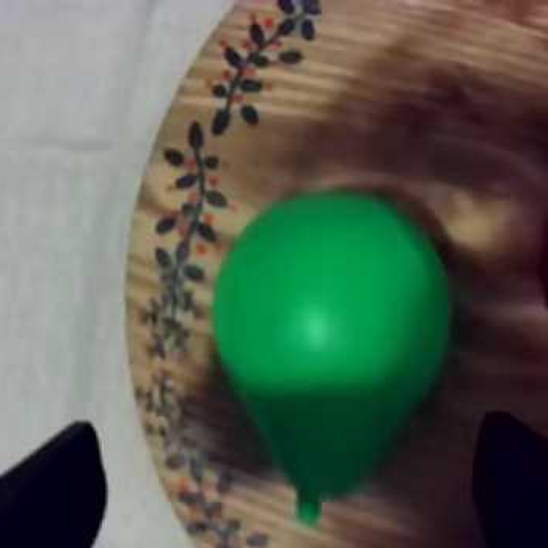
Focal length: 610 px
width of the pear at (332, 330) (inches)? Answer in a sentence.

Edge to edge, the pear at (332, 330) spans 2.3 inches.

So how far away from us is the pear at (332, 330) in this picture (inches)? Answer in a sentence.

The distance from the camera to the pear at (332, 330) is 5.3 inches.

